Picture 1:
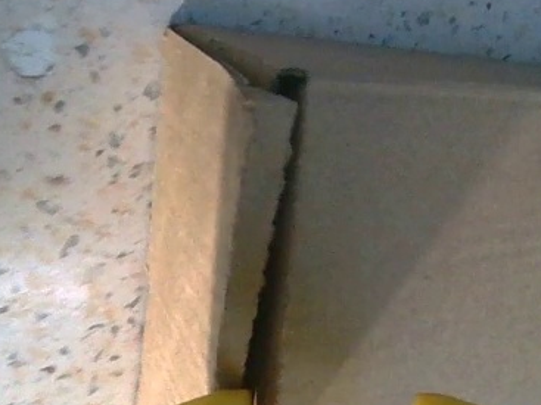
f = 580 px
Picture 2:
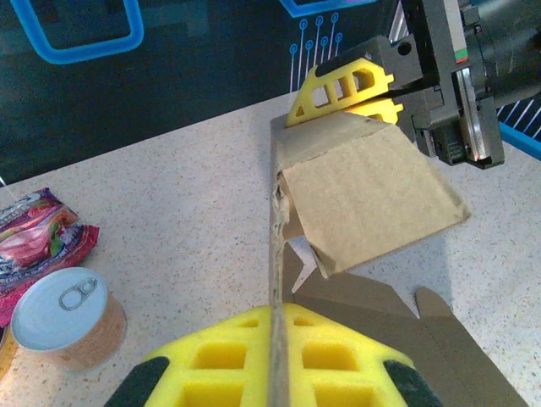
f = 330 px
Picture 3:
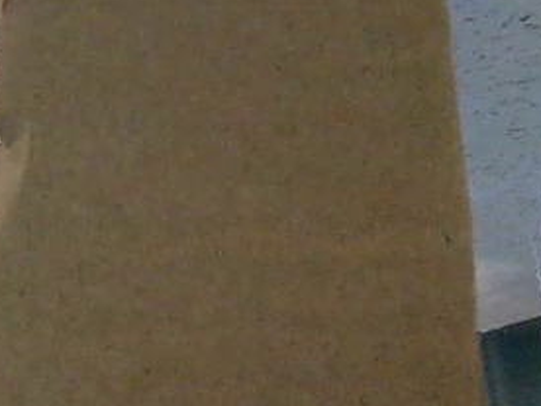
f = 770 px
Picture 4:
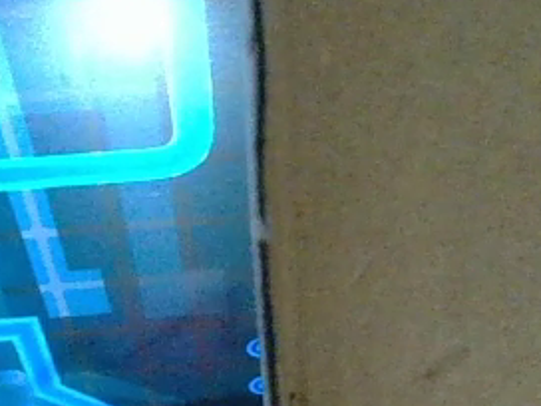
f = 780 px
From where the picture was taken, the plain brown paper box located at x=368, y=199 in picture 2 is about 0.085 metres away.
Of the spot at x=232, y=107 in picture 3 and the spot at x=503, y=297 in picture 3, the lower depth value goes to the spot at x=232, y=107 in picture 3.
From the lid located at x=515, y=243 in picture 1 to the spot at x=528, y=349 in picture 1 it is 0.031 metres.
